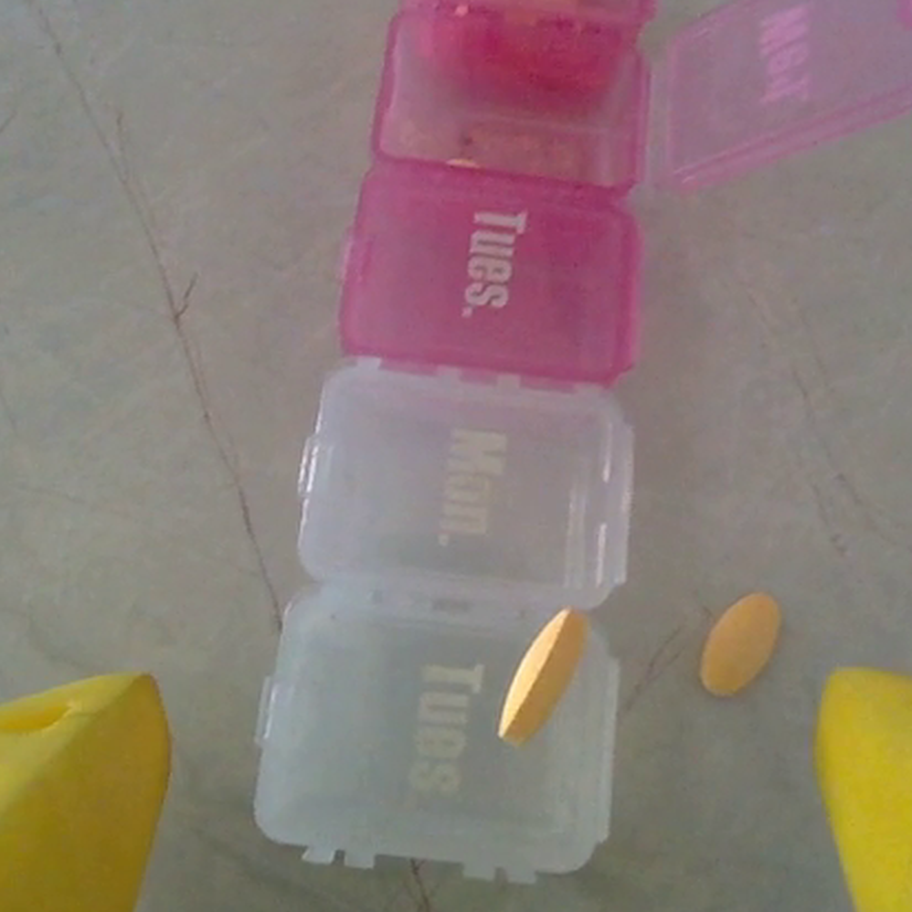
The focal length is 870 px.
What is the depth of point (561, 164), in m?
0.14
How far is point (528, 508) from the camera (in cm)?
10.8
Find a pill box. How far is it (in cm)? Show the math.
Pixel: (469, 497)
Endpoints: (426, 858), (471, 376)
Span in pixels = sqrt((471 - 426)^2 + (858 - 376)^2) = 484 px
True span: about 5.7 cm
Depth = focal length * true span / span in pixels = 870 * 5.7 / 484 = 10.2 cm
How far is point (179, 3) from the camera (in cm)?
15.1
